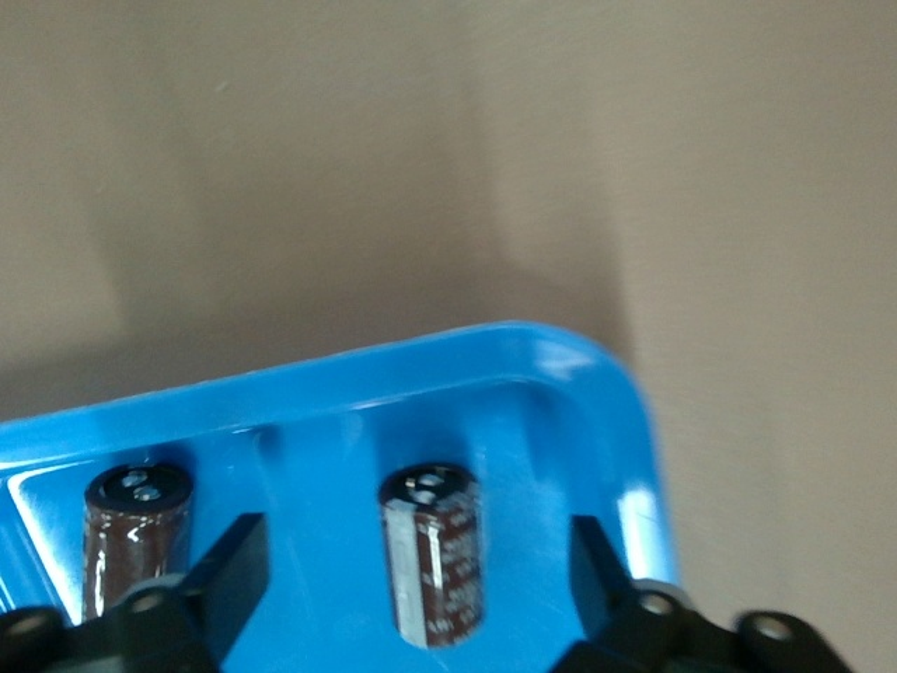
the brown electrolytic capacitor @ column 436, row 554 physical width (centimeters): 2.8
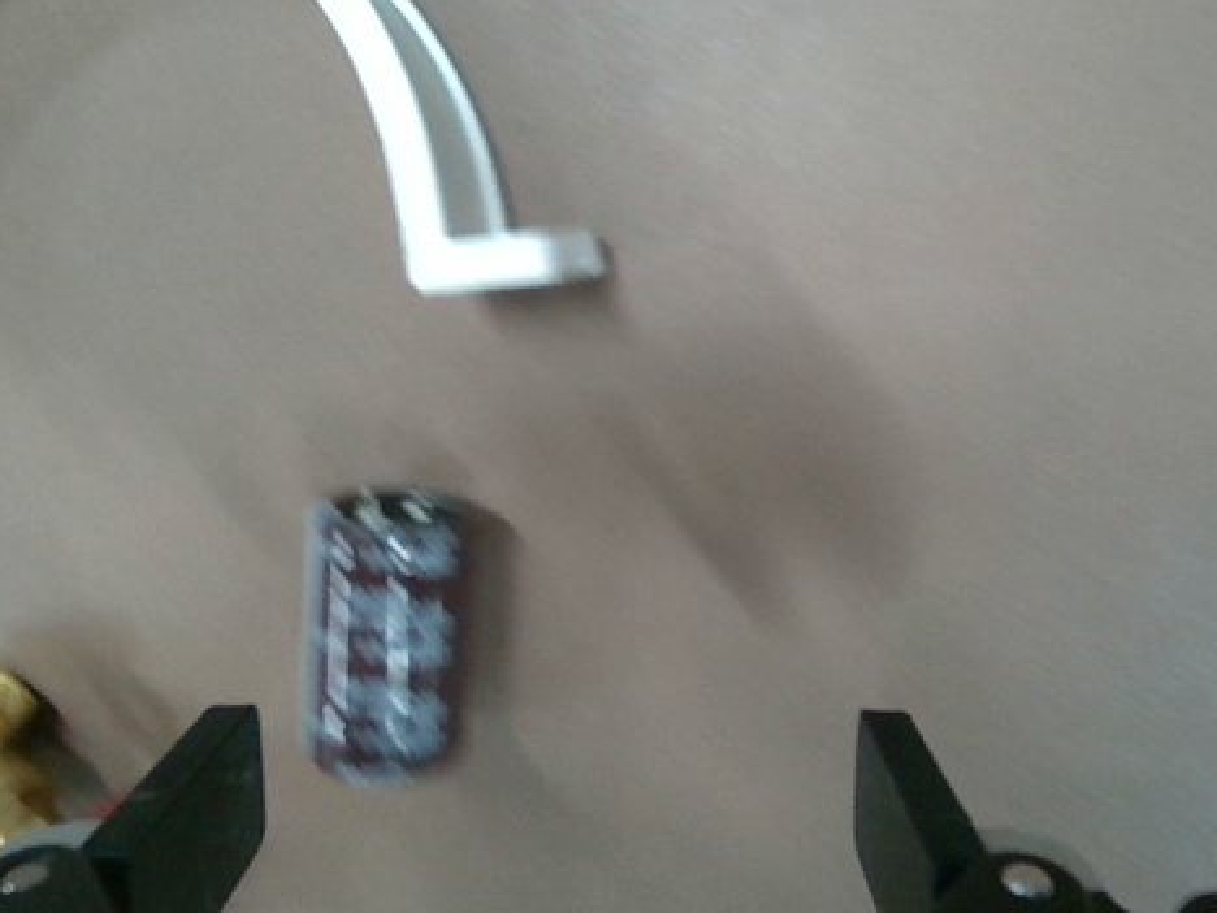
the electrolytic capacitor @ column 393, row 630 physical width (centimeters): 2.6
